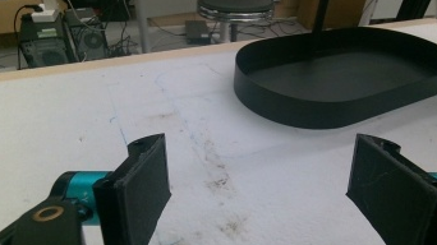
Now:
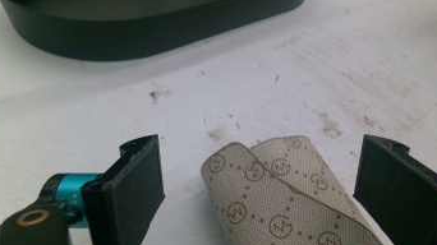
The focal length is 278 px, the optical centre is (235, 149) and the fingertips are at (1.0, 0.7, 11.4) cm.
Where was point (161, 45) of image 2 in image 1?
[351, 119]
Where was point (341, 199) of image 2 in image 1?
out of view
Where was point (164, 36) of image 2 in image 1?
[354, 113]
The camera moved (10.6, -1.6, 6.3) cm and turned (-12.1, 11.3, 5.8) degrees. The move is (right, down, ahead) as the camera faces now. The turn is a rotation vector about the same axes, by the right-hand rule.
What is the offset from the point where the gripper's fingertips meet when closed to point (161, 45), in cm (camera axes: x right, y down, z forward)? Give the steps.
Match in image 1: (351, 119)
Lens distortion: small
With the camera's turn undone = (351, 119) rotated by (12.1, -11.3, -5.8) degrees = (288, 52)
Disparity in x = 288 - 161 = 127 px
Pixels from centre = 288 - 235 = 53 px
Depth = (focal length * move right - pixels from centre * move ahead) / disparity = (278 * 10.6 - 53 * 6.3) / 127 = (2946.8 - 333.9) / 127 = 2612.9 / 127 = 20.6 cm
Right of the camera = (x - centre x) * depth / focal length = (161 - 235) * 20.6 / 278 = -5.5 cm
Down from the camera = (y - centre y) * depth / focal length = (45 - 149) * 20.6 / 278 = -7.7 cm
Offset = (right, down, depth) - fingertips = (-5.5, -7.7, 20.6) - (1.0, 0.7, 11.4) = (-6.5, -8.4, 9.2) cm
Between the fingers? no
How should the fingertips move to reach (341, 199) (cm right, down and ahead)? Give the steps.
Match in image 1: out of view, so can't triangulate
Estimated depth: about 11.0 cm
Right of the camera = (x - centre x) * depth / focal length = (341 - 235) * 11.0 / 278 = 4.2 cm
Down from the camera = (y - centre y) * depth / focal length = (199 - 149) * 11.0 / 278 = 2.0 cm
Offset = (right, down, depth) - fingertips = (4.2, 2.0, 11.0) - (1.0, 0.7, 11.4) = (3.2, 1.3, -0.4) cm
Between the fingers? maybe
